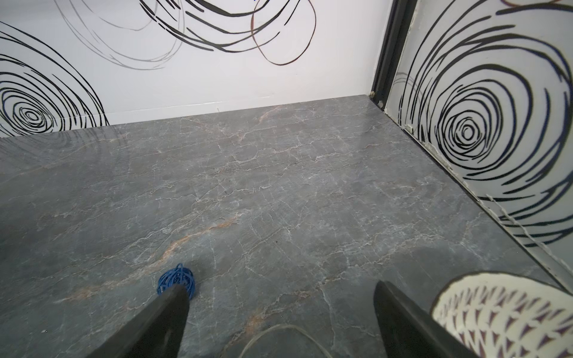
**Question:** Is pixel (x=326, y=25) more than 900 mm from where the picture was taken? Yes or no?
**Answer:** No

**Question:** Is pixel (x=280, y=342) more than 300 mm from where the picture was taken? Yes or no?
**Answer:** No

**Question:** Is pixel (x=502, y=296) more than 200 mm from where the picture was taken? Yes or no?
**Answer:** No

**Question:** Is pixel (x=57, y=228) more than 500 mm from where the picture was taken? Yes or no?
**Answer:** No

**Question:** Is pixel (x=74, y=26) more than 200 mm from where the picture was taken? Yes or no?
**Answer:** Yes

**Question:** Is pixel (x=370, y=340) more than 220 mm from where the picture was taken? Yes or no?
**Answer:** No

